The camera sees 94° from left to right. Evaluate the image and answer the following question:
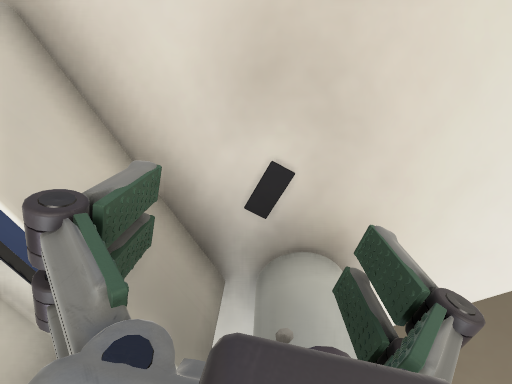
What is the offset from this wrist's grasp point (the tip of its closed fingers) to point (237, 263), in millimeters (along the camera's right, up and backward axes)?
(-21, -55, -129)

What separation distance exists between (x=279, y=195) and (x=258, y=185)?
0.072 ft

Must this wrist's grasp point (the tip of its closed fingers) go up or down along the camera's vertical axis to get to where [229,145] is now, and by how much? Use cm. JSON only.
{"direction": "up", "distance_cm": 6.4}

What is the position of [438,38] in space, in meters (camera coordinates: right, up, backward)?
(0.131, 0.110, -0.171)

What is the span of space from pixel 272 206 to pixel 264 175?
3.2 centimetres

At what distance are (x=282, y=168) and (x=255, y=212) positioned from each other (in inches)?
2.01

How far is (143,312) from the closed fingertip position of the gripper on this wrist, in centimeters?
9.5

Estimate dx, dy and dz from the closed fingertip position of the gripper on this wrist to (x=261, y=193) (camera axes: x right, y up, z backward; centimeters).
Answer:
(0.5, 2.2, -8.9)

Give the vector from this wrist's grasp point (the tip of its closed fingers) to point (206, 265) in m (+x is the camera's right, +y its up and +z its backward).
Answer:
(-0.051, -0.052, -0.113)

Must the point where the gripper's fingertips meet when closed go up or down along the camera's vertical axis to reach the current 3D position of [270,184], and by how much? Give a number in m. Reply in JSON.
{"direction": "up", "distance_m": 0.031}

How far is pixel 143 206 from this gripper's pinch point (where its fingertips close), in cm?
6.0

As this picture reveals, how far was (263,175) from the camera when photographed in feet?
0.710

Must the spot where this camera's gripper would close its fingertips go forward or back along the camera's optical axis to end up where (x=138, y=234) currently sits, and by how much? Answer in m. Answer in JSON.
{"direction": "back", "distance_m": 0.019}

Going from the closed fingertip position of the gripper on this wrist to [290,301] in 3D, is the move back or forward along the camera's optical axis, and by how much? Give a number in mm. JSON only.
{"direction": "forward", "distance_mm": 61}

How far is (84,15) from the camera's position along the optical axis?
17.4cm

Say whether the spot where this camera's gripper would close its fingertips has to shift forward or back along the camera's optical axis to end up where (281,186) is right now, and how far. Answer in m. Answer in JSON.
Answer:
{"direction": "forward", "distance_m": 0.086}

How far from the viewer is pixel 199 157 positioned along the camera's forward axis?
0.214 metres

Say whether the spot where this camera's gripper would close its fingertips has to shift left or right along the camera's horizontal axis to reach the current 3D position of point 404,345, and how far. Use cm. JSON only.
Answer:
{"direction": "right", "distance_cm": 4.6}

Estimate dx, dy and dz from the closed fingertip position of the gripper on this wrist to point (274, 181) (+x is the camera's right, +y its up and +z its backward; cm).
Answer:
(1.7, 3.3, -8.4)

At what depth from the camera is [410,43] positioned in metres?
0.173
